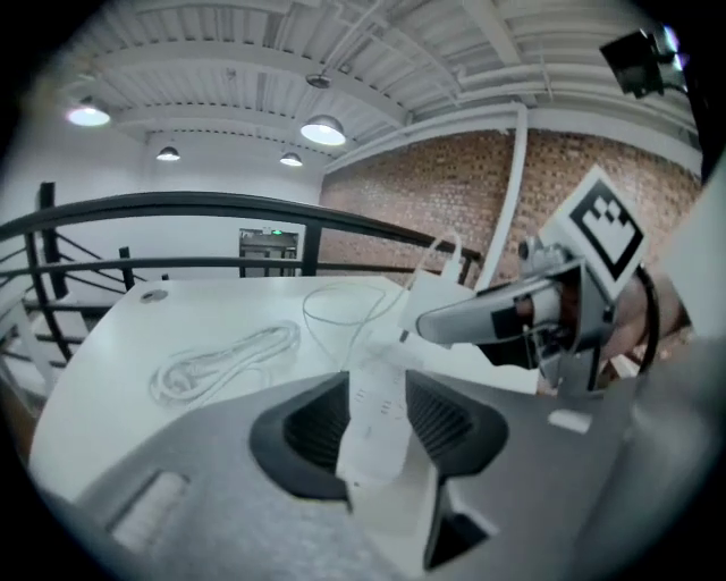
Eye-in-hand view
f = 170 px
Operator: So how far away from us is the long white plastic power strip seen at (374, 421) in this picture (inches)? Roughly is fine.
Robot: 6
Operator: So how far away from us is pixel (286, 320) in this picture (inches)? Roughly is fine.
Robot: 11
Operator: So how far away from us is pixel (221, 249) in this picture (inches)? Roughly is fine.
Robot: 154
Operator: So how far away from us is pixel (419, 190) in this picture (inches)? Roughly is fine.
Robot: 79
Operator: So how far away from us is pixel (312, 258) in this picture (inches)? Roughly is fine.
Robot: 26
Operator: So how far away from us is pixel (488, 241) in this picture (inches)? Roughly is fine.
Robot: 56
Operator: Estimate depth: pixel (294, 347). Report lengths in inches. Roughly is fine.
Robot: 9
